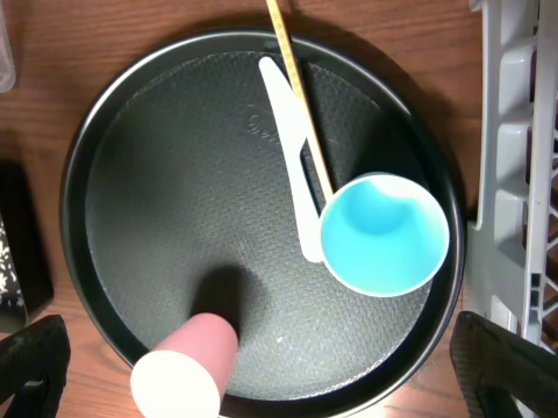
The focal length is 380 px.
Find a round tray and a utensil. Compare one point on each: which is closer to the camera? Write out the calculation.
Round tray: at (178, 226), depth ≈ 35.7 cm
Utensil: at (284, 103), depth ≈ 29.9 cm
Comparison: 29.9 < 35.7
Answer: utensil
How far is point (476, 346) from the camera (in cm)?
8.4
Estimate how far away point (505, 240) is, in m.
0.232
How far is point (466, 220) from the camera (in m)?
0.278
